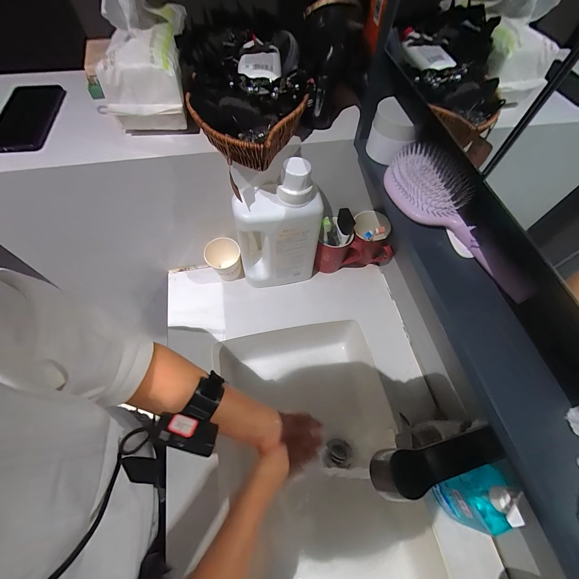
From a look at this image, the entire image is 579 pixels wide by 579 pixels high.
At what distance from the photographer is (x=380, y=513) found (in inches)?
20.10

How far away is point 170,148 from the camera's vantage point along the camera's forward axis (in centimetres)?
44.0

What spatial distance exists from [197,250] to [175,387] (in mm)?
364

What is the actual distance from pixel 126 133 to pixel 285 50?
0.280 meters

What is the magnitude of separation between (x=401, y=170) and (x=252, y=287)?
417 mm

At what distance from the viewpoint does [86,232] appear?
1.779ft

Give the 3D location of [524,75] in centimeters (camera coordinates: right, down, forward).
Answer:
(39.0, -35.5, 47.1)

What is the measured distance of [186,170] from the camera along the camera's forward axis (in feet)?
1.528

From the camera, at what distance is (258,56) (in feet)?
1.389

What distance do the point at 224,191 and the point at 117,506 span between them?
478mm

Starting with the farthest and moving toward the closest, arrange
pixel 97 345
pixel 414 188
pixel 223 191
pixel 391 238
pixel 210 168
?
pixel 391 238 > pixel 223 191 > pixel 210 168 > pixel 414 188 > pixel 97 345

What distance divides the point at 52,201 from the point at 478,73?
0.722m

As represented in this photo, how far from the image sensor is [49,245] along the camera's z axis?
1.807 feet

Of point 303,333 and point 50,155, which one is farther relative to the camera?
point 303,333

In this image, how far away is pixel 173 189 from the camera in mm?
498

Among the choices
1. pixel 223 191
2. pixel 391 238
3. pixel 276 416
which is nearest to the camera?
pixel 276 416

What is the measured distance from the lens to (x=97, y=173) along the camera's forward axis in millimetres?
440

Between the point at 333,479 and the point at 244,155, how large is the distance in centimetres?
58.1

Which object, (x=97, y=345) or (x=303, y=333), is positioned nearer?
(x=97, y=345)

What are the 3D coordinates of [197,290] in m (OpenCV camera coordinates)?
(-0.213, 0.002, 0.660)

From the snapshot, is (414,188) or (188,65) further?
(188,65)

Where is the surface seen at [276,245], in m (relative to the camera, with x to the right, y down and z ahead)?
(-0.024, -0.083, 0.534)

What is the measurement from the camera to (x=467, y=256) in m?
0.337
